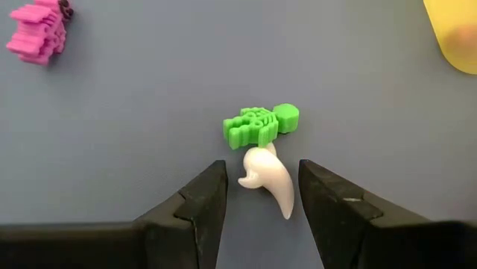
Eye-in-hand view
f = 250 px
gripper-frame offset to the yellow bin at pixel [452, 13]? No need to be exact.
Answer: right by 102 mm, up by 70 mm, forward by 46 mm
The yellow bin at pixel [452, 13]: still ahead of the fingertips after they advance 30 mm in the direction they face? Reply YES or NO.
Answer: YES
